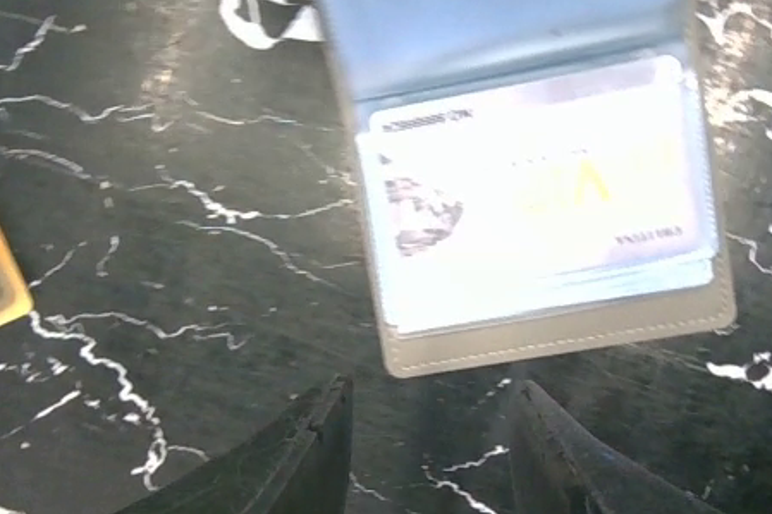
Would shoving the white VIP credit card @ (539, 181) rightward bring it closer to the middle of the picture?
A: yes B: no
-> B: no
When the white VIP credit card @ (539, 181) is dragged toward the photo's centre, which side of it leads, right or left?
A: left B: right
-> A: left
